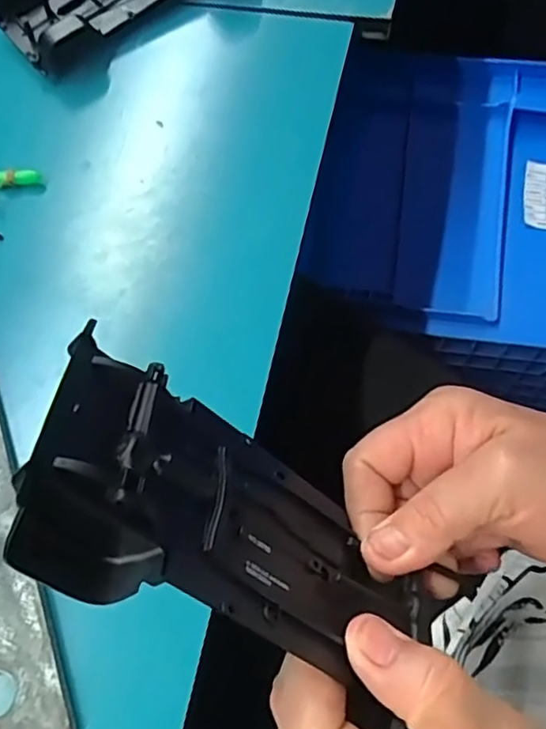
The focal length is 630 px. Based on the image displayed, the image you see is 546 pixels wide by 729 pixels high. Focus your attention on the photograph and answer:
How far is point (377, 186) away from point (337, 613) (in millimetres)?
457

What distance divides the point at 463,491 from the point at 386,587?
46 mm

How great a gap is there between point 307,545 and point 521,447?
0.084m

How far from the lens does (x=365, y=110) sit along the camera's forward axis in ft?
1.969

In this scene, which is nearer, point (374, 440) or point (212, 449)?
point (212, 449)

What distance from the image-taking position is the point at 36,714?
0.820 feet

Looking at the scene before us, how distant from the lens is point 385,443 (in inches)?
10.03

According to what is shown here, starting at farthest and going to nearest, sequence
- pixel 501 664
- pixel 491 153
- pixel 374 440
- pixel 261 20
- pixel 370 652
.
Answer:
pixel 491 153 → pixel 261 20 → pixel 501 664 → pixel 374 440 → pixel 370 652

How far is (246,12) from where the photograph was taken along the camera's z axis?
43.5 centimetres

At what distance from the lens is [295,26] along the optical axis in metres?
0.428

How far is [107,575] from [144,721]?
130mm

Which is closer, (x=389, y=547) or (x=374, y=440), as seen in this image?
(x=389, y=547)

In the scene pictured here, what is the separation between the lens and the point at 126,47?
1.397ft

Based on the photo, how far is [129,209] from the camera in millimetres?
370

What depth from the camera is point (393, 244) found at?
1.843ft

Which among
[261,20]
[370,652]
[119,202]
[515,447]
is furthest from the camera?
[261,20]

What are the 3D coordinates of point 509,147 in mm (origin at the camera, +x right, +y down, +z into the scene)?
(217, -199, 604)

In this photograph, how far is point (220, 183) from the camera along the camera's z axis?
1.240ft

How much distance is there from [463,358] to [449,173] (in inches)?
7.16

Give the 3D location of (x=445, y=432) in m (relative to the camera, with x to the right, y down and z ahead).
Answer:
(0.068, 0.028, 0.250)

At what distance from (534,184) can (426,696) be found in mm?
517

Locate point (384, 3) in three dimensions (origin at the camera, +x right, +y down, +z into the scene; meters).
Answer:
(0.072, -0.234, 0.426)

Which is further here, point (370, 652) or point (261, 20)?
point (261, 20)
